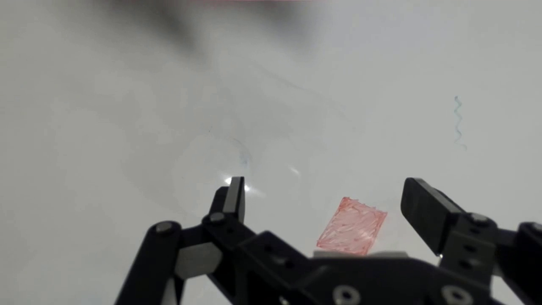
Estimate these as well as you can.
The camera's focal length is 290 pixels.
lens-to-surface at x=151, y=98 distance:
26.5 centimeters
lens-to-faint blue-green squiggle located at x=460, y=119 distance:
33.2 centimeters
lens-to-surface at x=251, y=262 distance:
8.7 centimeters
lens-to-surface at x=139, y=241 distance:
28.0 centimeters
